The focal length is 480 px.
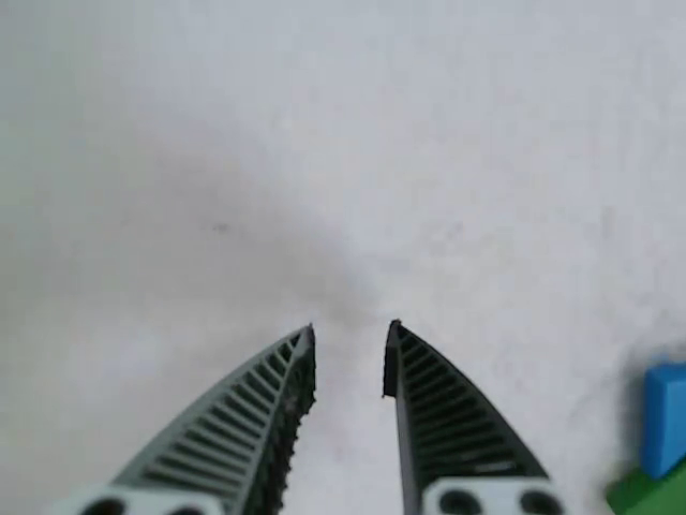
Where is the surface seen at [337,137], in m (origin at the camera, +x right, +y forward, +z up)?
(-0.002, 0.131, 0.033)

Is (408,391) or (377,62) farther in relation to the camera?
(377,62)

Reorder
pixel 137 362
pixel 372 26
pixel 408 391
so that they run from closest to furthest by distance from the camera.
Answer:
pixel 408 391
pixel 372 26
pixel 137 362

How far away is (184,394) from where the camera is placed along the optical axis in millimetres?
156

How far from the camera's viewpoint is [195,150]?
13.2 cm

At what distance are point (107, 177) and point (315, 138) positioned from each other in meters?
0.059

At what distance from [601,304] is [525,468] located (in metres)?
0.084

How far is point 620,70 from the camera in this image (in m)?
0.129

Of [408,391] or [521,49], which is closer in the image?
[408,391]

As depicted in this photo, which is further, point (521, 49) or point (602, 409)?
point (602, 409)

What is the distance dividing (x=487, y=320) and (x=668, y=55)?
0.284ft

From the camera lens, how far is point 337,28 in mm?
123

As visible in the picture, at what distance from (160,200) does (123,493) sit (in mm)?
83

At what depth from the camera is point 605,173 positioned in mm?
137

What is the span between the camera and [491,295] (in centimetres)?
14.7

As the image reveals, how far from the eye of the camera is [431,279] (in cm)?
14.6

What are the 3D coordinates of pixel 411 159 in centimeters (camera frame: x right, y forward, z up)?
(1.9, 13.3, 2.7)

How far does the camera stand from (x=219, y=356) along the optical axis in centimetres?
15.1

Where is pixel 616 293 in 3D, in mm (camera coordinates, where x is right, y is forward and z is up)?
(83, 147, -10)

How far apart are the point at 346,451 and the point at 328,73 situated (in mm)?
118

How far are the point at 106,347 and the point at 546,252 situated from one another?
0.138 m

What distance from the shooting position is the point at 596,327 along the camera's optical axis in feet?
0.493

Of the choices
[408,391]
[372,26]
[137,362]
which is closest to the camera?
[408,391]
